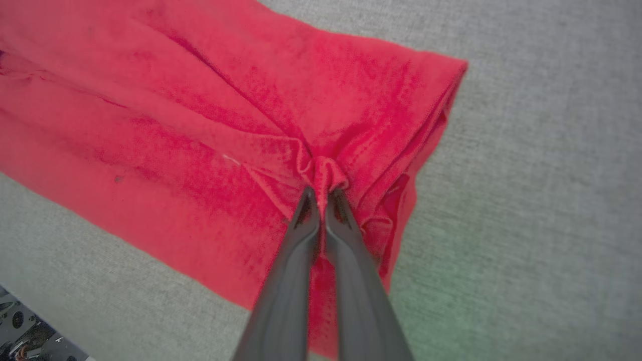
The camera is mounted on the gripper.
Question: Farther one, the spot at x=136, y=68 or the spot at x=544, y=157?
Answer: The spot at x=136, y=68

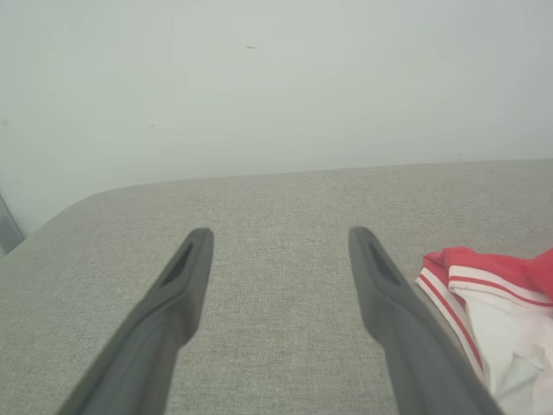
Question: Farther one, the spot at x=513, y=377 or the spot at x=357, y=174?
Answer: The spot at x=357, y=174

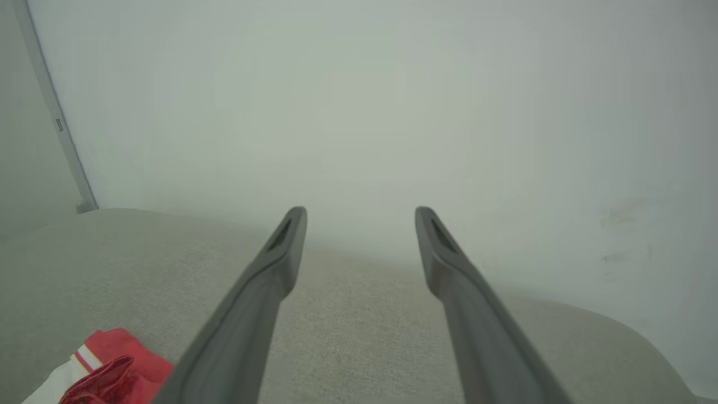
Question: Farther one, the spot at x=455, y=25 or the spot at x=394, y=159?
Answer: The spot at x=394, y=159

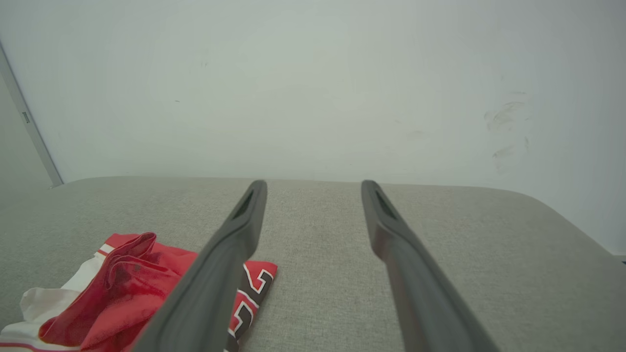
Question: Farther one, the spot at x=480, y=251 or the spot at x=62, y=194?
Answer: The spot at x=62, y=194

